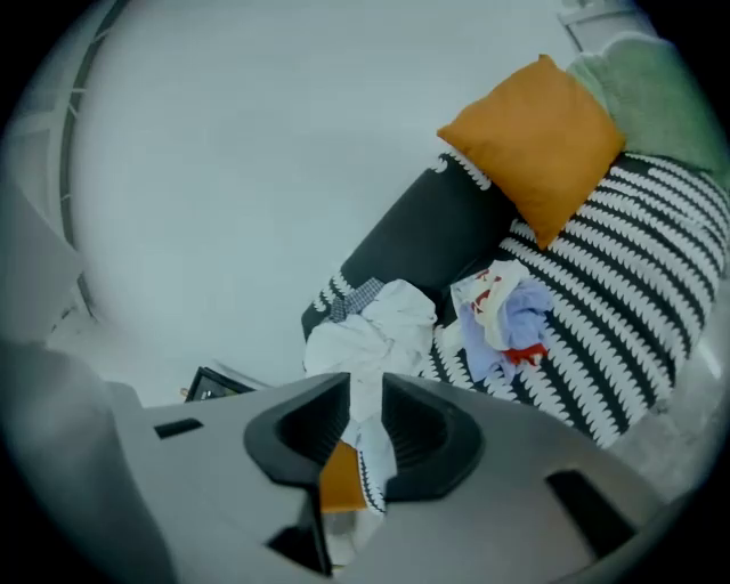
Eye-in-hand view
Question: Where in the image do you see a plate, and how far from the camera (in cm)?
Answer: no plate in this image

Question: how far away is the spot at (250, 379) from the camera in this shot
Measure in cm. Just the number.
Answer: 90.3

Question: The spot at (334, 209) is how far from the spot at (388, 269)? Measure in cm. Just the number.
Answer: 22.3

